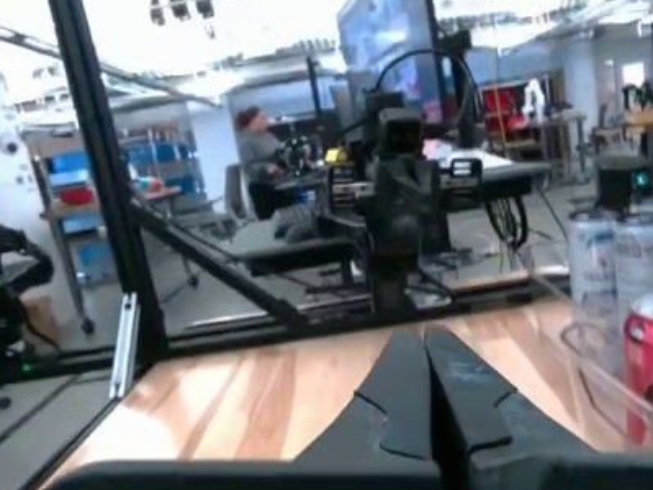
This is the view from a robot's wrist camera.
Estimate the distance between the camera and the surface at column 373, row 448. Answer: 0.2 feet
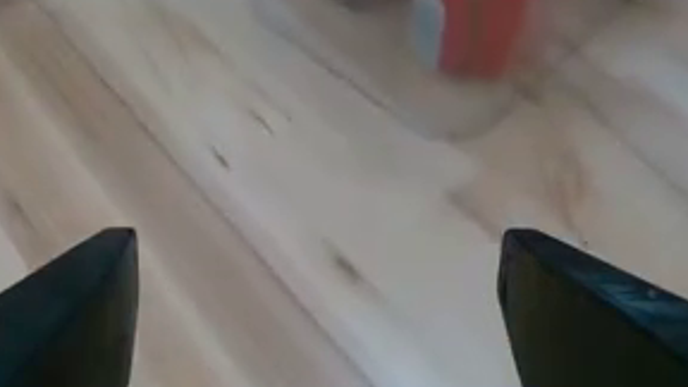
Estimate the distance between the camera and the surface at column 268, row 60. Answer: 1.2 feet
